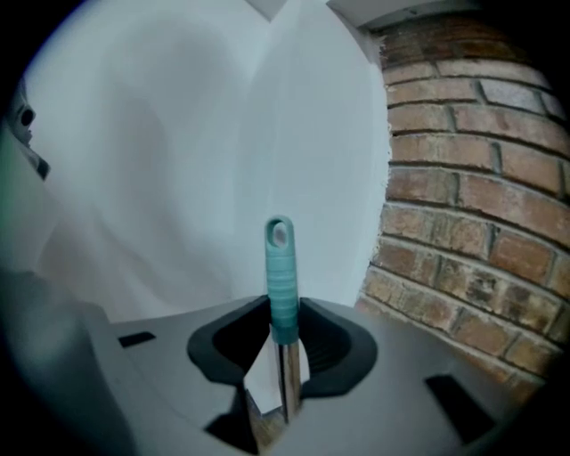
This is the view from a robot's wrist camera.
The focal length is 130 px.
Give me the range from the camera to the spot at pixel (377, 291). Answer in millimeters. The spot at pixel (377, 291) sits about 201 mm away.
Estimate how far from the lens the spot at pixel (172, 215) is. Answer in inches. Close to 7.2 in.
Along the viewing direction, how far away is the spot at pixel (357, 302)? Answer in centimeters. About 23.1 cm.
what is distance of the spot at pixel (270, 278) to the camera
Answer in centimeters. 9.9 cm.
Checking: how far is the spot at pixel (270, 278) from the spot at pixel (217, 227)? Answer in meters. My estimate is 0.132 m.
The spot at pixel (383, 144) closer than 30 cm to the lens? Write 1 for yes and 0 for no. 1
